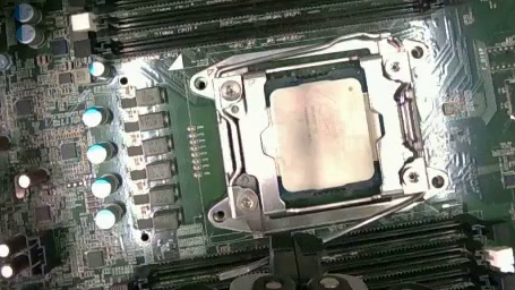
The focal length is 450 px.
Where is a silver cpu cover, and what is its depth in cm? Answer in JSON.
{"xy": [317, 134], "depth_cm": 18.4}
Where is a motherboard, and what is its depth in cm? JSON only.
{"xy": [146, 111], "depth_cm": 18.9}
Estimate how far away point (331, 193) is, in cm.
18.7
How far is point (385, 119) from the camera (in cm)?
18.6
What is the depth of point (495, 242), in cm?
17.6
